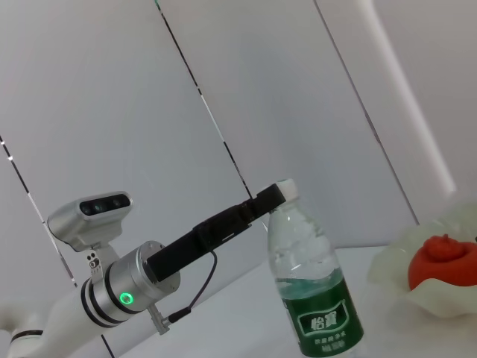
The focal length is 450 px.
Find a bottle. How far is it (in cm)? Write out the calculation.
Location: (305, 268)
Endpoints: (277, 285), (338, 263)
Size in the image = √((338 - 277)² + (285 - 263)²) = 65 px
Actual size ≈ 5.5 cm
Distance = focal length × actual size / size in the image = 450 × 5.5 / 65 = 38.1 cm
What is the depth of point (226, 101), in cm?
95.9
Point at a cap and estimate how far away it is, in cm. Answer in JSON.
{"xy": [287, 186], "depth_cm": 38.6}
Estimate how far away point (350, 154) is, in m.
0.735
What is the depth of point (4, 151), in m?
0.853
